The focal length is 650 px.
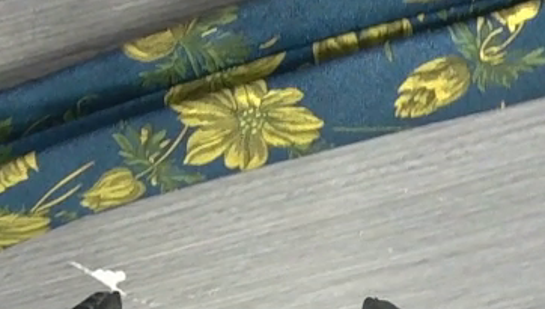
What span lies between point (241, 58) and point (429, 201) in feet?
0.291

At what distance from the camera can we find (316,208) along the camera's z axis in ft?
0.756

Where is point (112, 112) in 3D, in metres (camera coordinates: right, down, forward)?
(-0.048, -0.012, 0.195)

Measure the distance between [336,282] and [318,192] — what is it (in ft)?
0.133

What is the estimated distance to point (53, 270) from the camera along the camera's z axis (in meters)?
0.228

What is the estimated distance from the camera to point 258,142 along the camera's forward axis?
0.201 metres

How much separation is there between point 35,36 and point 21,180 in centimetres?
4.2

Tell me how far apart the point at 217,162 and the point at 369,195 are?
0.193 feet

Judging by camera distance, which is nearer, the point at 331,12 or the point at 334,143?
the point at 331,12

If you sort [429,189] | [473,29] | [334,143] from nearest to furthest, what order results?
[473,29] → [334,143] → [429,189]

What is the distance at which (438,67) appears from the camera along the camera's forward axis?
194 mm

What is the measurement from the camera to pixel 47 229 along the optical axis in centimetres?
20.6

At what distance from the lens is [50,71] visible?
198 millimetres

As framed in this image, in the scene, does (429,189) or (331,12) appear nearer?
(331,12)

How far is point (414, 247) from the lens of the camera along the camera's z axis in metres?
0.243

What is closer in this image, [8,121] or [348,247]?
[8,121]

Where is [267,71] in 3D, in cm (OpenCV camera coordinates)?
(-0.2, -2.4, 19.7)

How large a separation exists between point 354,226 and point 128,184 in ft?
0.275

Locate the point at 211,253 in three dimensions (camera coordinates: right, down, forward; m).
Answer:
(-0.022, 0.036, 0.233)

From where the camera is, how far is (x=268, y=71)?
0.197 m

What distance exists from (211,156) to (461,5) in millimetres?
85

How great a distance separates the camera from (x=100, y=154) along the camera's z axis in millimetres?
187

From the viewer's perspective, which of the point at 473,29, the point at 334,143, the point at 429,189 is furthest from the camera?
the point at 429,189
